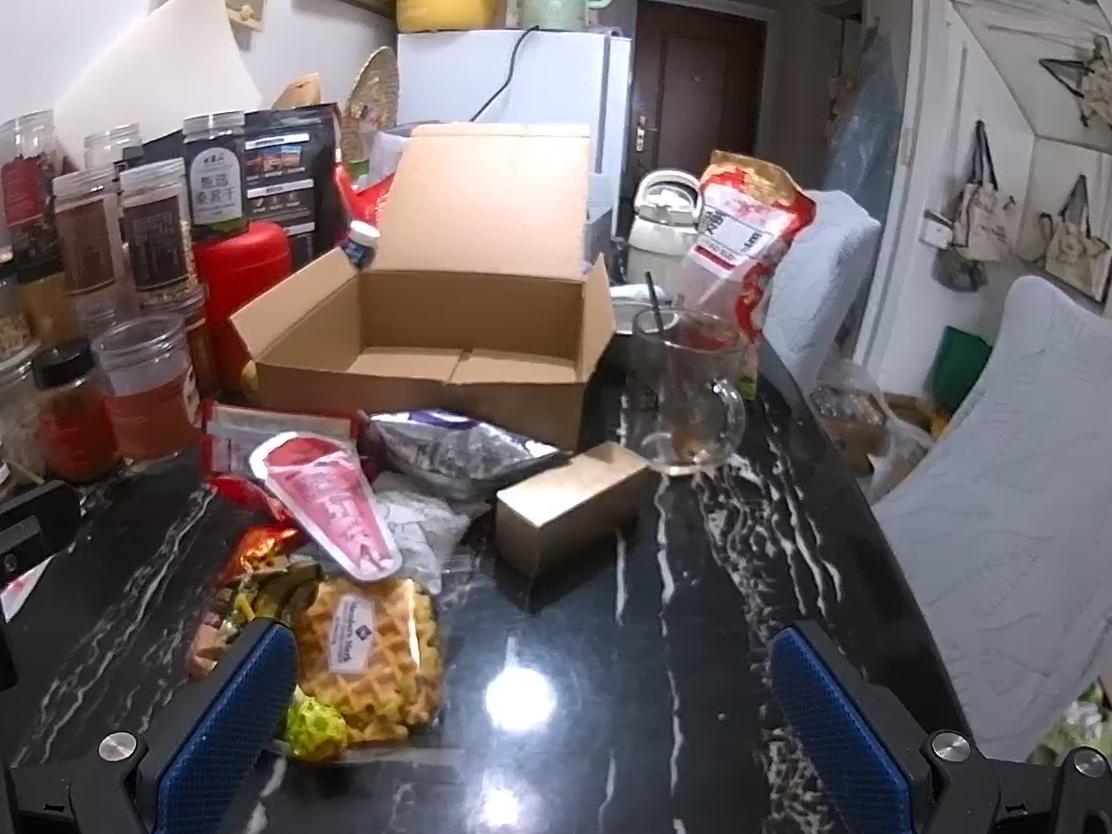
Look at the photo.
Input: If someone viewed this photo upside down, would the waffle pack look higher than the pink pouch to them?
1) yes
2) no
Output: 1)
Input: For the part of the red-and-white bag @ (x=743, y=227) to be deleted by the crop, which half of the frame should be trimmed off, left or right?
1) left
2) right
Output: 2)
Input: Turning the camera which way, right or left, would fail to move the red-and-white bag @ (x=743, y=227) toward the centre of the frame?
1) left
2) right
Output: 1)
